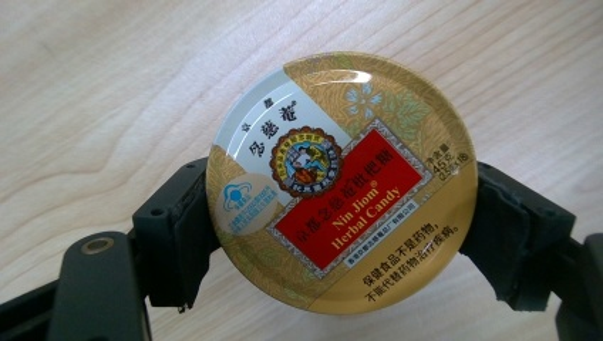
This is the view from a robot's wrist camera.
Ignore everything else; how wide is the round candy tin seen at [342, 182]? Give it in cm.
6.3 centimeters
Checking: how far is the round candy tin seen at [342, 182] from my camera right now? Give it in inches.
2.9 inches
